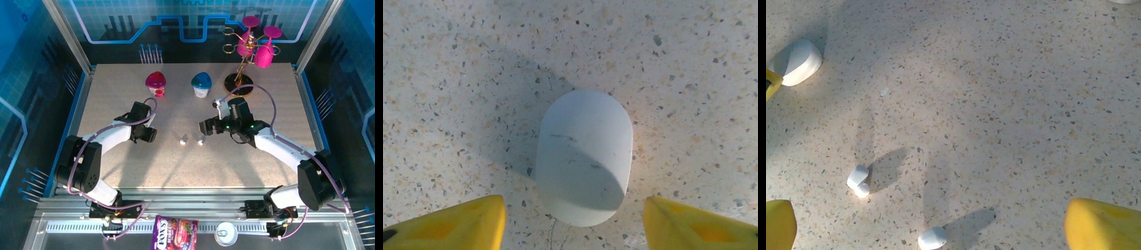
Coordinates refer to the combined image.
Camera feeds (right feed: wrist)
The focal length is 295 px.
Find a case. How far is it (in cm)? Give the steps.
Position in the image: (798, 61)
Endpoints: (784, 47), (808, 77)
Apparent size = √((808 − 784)² + (77 − 47)²) = 38 px
Physical size ≈ 4.4 cm
Distance from the camera = focal length × physical size ÷ apparent size = 295 × 4.4 ÷ 38 = 34.2 cm
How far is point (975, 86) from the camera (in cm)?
26.3
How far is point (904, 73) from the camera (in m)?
0.295
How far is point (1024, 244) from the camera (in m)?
0.201
